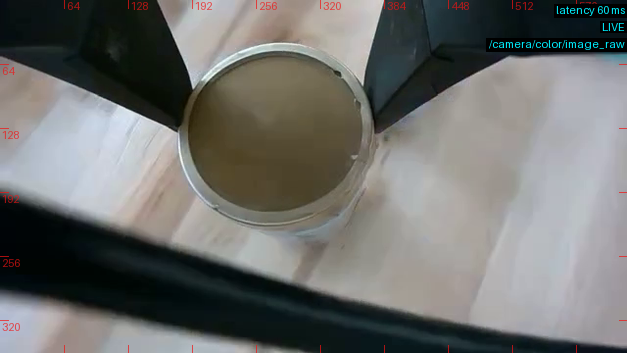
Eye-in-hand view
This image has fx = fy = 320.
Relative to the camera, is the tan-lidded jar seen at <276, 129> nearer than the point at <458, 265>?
yes
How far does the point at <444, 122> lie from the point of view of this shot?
Somewhere near 8.2 inches.
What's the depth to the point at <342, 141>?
Maybe 3.7 inches.
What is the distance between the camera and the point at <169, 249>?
Approximately 7.7 inches.
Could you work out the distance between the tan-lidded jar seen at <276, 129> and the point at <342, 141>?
Close to 0.8 inches.
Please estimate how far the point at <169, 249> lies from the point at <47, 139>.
About 4.8 inches apart.
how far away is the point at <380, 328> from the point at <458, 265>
Roughly 2.3 inches in a straight line.
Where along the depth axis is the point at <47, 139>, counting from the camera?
The camera is 8.7 inches from the point at <47, 139>.
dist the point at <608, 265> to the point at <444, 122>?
Roughly 4.9 inches in a straight line.
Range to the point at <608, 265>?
I'd say 7.1 inches.
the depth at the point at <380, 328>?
7.0 inches.
